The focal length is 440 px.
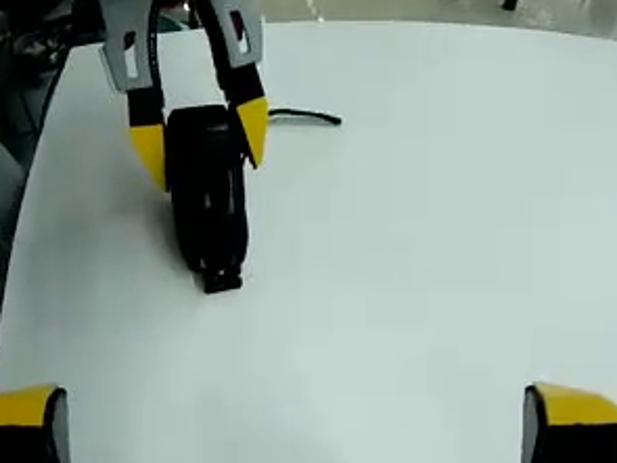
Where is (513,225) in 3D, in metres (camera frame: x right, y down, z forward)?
(0.168, -0.002, 0.337)

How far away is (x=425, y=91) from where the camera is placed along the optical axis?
481mm

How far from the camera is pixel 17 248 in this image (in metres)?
0.27

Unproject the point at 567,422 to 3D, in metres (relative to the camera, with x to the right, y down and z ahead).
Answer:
(0.064, 0.049, 0.089)

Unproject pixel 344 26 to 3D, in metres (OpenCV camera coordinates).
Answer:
(0.054, -0.300, 0.600)

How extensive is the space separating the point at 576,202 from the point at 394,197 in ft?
0.62

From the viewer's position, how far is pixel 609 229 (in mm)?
345

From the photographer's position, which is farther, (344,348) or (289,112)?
(289,112)

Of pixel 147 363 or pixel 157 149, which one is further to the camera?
pixel 157 149

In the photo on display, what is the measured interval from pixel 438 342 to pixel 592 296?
14.3 centimetres

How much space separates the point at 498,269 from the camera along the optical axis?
0.997 feet

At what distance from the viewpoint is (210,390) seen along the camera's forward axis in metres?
0.23

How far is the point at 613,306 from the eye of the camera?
0.931ft

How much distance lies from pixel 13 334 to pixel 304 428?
184 millimetres

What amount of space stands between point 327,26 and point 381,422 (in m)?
0.55

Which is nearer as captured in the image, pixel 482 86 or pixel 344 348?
pixel 344 348

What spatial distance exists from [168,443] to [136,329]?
0.07 m

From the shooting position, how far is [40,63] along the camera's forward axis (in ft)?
3.92

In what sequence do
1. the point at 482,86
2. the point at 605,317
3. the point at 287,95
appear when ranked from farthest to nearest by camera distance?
1. the point at 482,86
2. the point at 287,95
3. the point at 605,317

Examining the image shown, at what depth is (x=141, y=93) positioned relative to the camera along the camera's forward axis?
0.23 metres

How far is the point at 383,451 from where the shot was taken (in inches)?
8.29

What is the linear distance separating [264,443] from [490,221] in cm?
24.2

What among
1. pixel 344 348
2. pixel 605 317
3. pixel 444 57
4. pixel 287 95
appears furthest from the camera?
pixel 444 57
